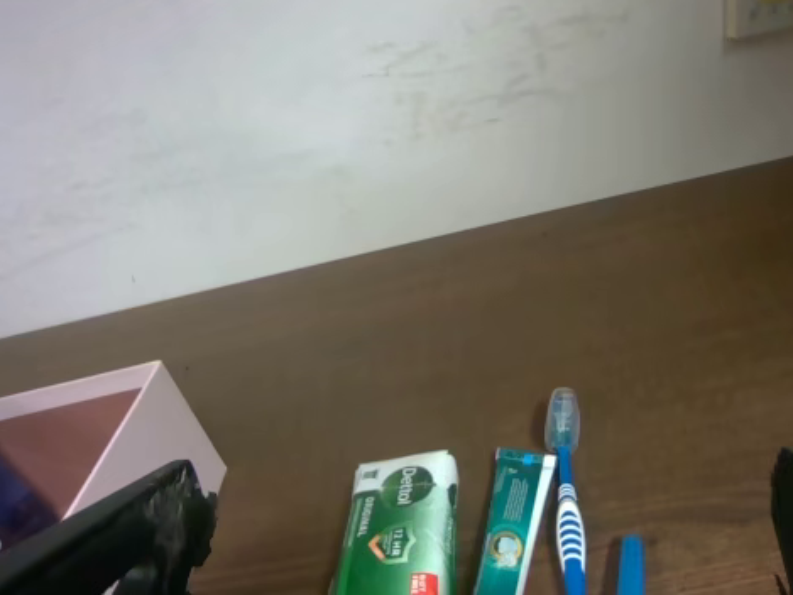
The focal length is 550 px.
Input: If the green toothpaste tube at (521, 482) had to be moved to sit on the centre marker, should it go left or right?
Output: left
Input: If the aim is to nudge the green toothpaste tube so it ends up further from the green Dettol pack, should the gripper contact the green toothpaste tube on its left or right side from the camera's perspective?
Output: left
